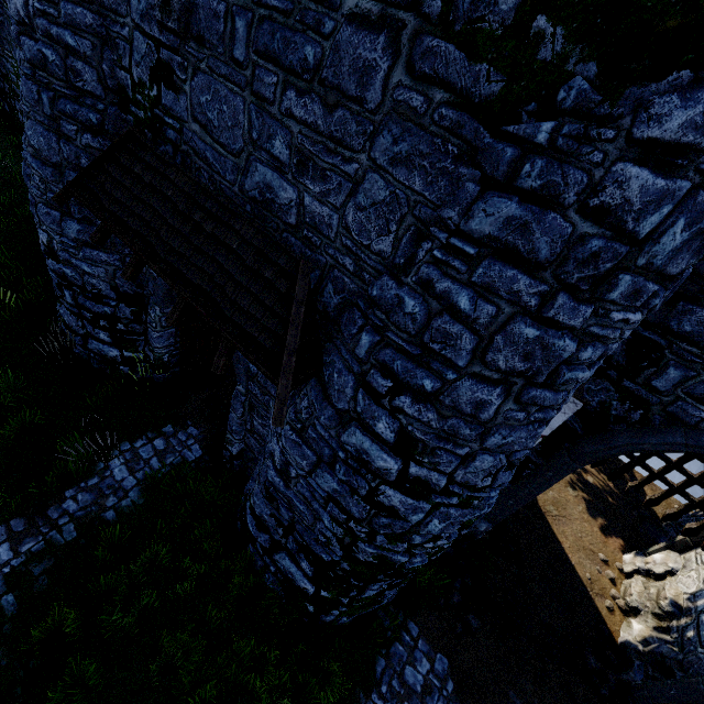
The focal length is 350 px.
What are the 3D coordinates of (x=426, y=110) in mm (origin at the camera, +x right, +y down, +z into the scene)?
(694, -2256, 3289)

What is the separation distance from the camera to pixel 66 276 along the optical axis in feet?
27.3

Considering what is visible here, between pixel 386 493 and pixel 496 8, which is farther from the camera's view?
pixel 386 493

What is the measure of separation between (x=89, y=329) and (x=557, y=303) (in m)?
10.4

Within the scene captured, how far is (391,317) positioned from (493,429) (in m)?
1.75

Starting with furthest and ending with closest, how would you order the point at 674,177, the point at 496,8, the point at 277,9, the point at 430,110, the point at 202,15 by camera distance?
the point at 202,15
the point at 277,9
the point at 430,110
the point at 496,8
the point at 674,177

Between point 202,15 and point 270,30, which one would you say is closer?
point 270,30

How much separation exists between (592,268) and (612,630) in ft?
38.6

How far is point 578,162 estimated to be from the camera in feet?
8.99

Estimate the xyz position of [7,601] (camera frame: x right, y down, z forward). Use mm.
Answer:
(-5913, 4272, 6035)

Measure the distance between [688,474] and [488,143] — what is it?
32.9 feet

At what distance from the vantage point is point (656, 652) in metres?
8.48

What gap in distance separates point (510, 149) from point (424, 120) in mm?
897

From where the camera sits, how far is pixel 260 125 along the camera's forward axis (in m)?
4.53

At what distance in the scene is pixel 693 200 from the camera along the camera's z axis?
258 centimetres

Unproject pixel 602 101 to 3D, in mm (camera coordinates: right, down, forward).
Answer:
(1822, -1822, 2562)

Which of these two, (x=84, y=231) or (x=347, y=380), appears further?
(x=84, y=231)

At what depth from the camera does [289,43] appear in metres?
3.86

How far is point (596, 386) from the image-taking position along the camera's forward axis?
632 centimetres

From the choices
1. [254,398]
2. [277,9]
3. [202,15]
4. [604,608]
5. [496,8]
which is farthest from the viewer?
[604,608]

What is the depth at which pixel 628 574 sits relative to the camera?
10.9 metres

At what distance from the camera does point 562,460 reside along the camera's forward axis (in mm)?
7020

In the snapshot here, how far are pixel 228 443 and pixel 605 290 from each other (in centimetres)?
801
